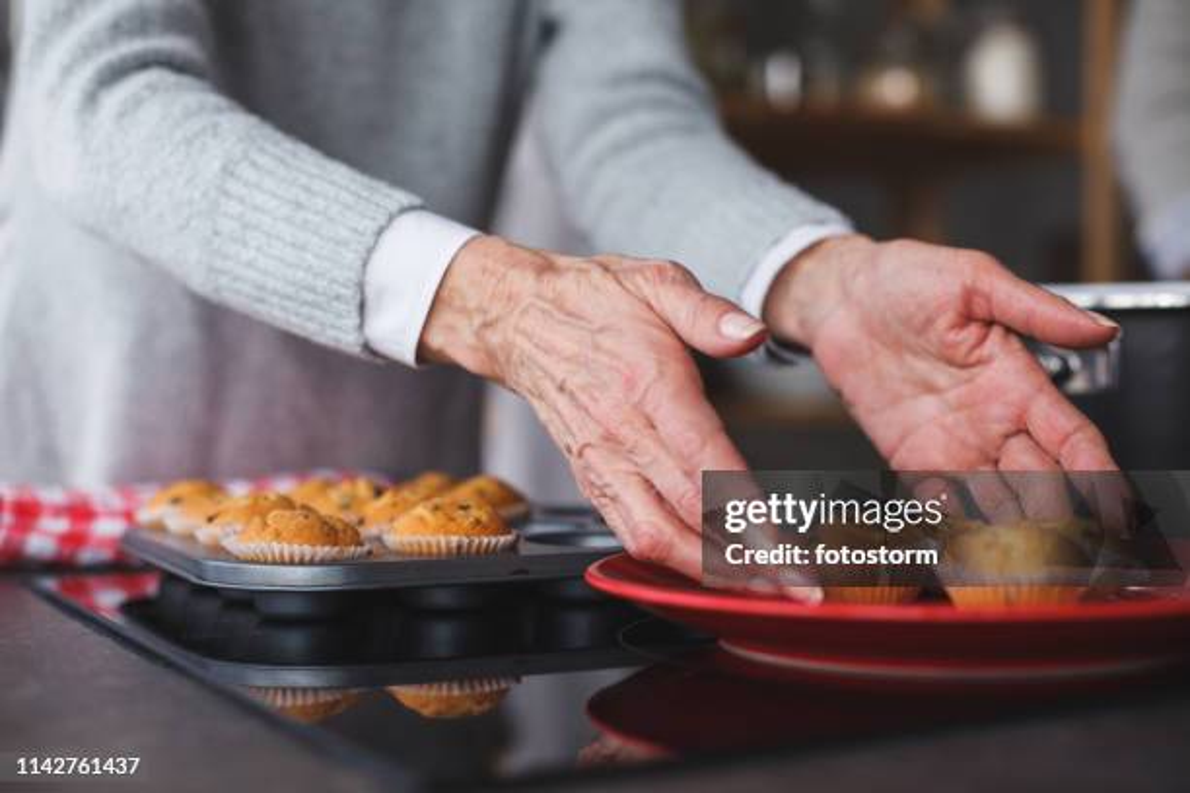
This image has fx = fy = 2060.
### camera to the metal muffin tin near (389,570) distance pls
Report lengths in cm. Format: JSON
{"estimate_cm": 97.5}

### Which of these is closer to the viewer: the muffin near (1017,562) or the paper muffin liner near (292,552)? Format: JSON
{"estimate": "muffin"}

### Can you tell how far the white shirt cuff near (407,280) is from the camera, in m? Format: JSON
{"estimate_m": 1.079}

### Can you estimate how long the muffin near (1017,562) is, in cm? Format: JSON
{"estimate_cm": 6.7}

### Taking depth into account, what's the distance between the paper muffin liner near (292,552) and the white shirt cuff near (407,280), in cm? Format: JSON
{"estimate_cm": 16.2}

